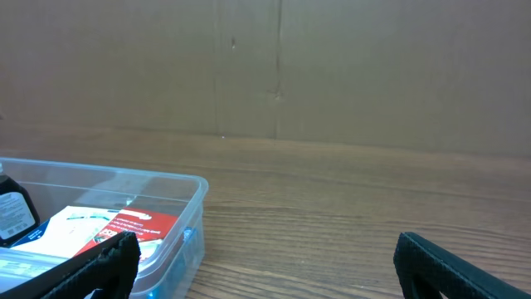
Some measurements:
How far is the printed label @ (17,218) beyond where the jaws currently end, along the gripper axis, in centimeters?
19.6 cm
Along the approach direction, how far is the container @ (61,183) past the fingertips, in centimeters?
22.3 cm
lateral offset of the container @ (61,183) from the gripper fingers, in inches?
Left 10.4 in
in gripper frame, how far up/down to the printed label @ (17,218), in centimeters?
Down 15.0 cm
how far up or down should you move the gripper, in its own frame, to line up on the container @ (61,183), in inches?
Down 4.5 in
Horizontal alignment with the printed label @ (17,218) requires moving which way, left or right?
Left
